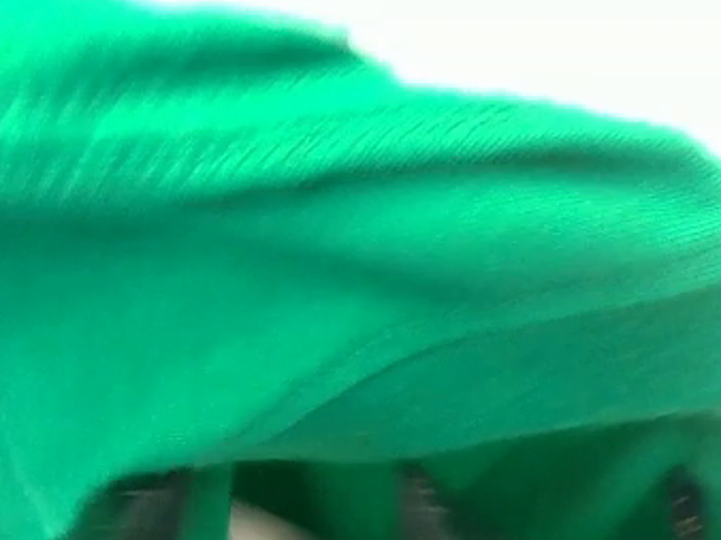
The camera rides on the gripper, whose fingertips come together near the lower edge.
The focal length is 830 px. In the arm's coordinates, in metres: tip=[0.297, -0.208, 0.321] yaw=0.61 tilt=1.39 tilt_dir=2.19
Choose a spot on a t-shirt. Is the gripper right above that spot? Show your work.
T-shirt: pixel (515, 291)
Going straight down, the gripper lands at: (281, 521)
Error right in the image ≈ 0.031 m
Error up in the image ≈ 0.001 m
Image right, in the arm's axes = (cos(yaw), sin(yaw)) = (cos(0.61), sin(0.61)) = (0.820, 0.573)
Image up, in the arm's axes = (-sin(yaw), cos(yaw)) = (-0.573, 0.820)
Move = error right · image right + error up · image up = 0.031 · (0.820, 0.573) + 0.001 · (-0.573, 0.820) = (0.025, 0.019) m
Target = tip + move = (0.297, -0.208) + (0.025, 0.019) = (0.322, -0.189) m
Length of the move = √(0.025² + 0.019²) = 0.031 m
Lined up (within 0.02 m)? 0.031 ≥ 0.02, so no
